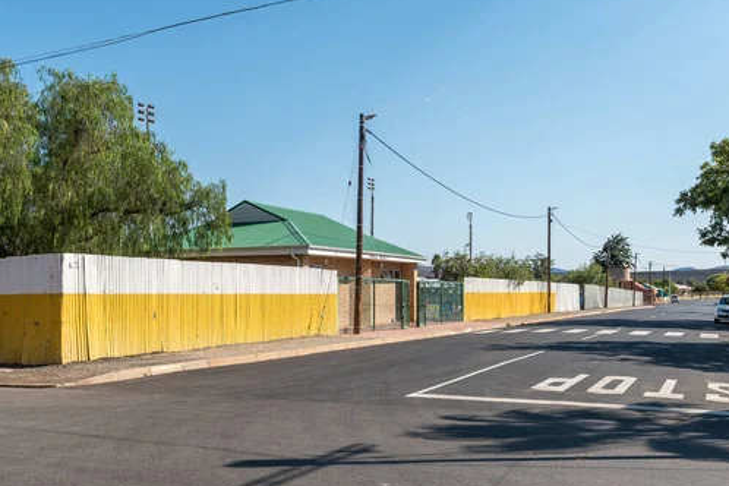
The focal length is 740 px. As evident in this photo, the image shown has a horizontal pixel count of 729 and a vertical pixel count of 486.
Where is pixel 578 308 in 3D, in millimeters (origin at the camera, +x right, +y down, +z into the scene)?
(20932, 6366, 72362)

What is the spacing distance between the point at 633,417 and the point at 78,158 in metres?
17.0

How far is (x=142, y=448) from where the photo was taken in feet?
25.4

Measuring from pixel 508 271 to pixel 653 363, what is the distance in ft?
140

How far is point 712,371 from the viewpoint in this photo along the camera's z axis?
1614cm

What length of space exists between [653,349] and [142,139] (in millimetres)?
16762

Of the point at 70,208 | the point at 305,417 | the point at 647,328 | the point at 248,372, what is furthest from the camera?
the point at 647,328

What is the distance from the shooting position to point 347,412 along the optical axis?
33.5 feet

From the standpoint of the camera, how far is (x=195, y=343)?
64.2 ft

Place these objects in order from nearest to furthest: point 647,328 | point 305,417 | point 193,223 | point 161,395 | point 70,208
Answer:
point 305,417
point 161,395
point 70,208
point 193,223
point 647,328

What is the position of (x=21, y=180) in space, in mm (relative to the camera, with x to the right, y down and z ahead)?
(-8894, -1610, 19079)

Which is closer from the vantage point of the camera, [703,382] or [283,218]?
[703,382]

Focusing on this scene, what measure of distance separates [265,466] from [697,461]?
4.26 metres

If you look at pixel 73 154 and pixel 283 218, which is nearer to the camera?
pixel 73 154

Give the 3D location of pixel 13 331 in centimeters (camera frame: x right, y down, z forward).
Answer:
(-772, 195, 1619)

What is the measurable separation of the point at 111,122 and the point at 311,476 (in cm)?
1840

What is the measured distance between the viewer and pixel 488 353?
794 inches

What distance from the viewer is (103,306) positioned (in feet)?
54.5

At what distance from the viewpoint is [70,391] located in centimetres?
1265

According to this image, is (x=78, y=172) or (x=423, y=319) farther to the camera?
(x=423, y=319)

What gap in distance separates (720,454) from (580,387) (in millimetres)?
5387

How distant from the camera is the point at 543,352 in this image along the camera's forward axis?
20.4 m

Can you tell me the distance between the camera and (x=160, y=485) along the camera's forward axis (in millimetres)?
6256
